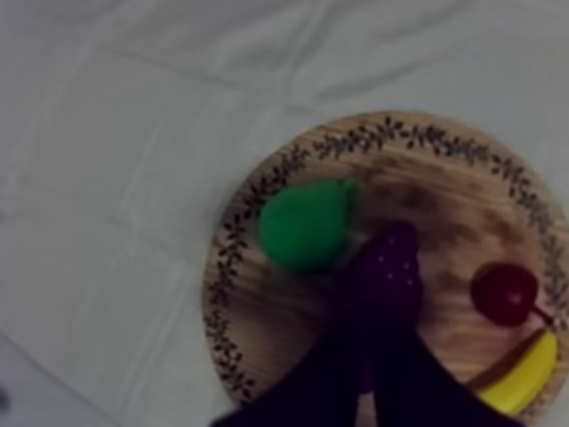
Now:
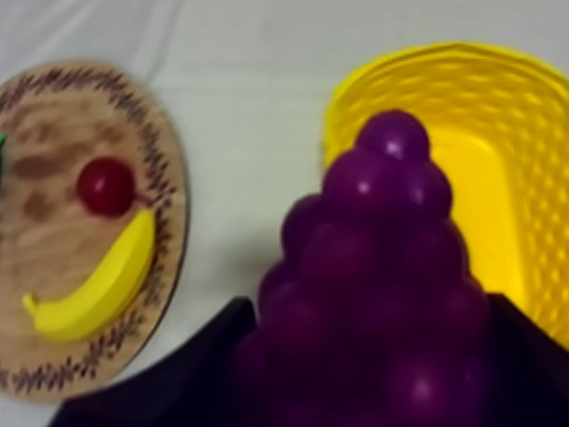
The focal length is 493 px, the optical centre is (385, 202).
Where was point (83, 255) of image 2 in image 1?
[453, 351]
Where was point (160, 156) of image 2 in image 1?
[562, 274]
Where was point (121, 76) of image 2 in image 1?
[524, 170]
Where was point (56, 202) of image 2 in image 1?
[427, 284]
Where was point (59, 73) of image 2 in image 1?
[443, 135]
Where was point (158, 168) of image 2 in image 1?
[558, 286]
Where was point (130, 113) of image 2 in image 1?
[533, 216]
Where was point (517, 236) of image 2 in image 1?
out of view
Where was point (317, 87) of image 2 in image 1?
out of view
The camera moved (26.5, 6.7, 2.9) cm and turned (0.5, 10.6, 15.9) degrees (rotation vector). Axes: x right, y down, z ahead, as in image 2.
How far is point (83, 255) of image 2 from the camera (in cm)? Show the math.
Same point in image 1: (453, 351)
Lens distortion: too large to triangulate
Depth: about 35.0 cm
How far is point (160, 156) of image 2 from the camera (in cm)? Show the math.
Same point in image 1: (562, 274)
Lens distortion: too large to triangulate
Depth: about 36.8 cm
